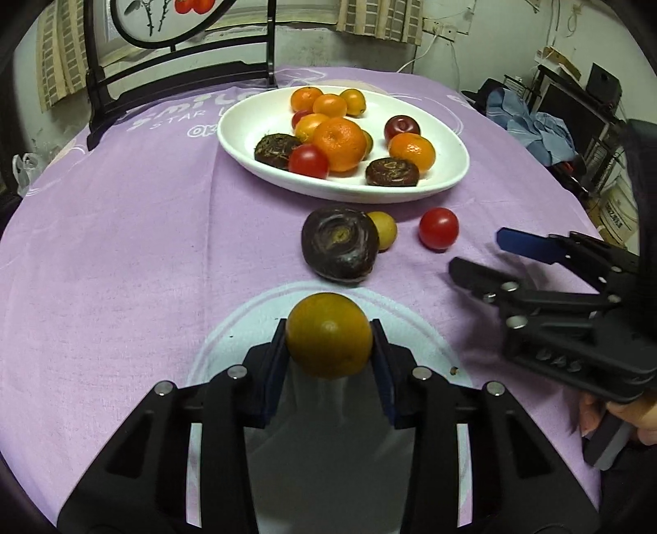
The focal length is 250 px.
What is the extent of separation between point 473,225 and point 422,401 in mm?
176

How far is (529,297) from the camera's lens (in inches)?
3.43

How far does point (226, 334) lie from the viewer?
0.123 meters

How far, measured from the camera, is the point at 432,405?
0.061 meters

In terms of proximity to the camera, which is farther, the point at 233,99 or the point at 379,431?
the point at 233,99

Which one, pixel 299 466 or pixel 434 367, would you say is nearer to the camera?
pixel 299 466

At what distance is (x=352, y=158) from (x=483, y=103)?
1.084 m

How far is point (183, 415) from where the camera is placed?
0.205 feet

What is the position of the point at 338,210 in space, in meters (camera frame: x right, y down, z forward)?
(0.006, -0.029, 0.142)

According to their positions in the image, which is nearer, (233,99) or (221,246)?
(221,246)

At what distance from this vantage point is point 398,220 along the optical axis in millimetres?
188

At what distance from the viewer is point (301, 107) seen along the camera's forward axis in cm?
26.6

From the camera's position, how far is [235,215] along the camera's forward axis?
0.561 feet

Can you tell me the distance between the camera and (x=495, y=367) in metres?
0.121

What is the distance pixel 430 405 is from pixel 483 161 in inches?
12.30

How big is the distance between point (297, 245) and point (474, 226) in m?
0.152

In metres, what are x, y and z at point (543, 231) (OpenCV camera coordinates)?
(0.233, -0.032, 0.197)
